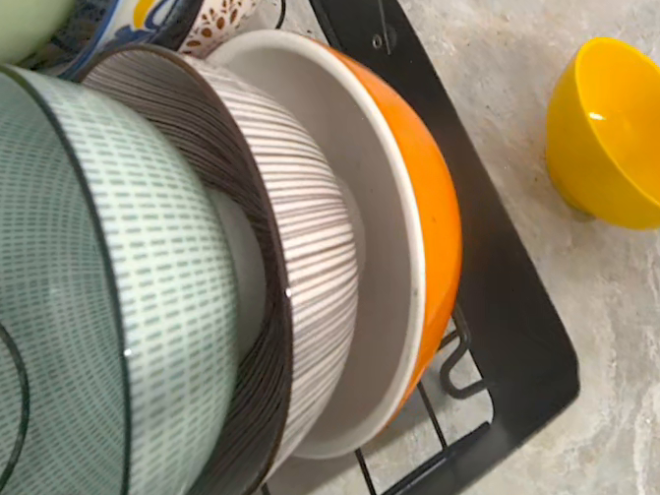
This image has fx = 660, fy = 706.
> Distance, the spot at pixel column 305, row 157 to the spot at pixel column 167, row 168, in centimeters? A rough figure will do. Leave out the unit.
3
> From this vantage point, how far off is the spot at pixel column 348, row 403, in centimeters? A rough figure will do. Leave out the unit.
18
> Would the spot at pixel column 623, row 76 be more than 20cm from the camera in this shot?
yep
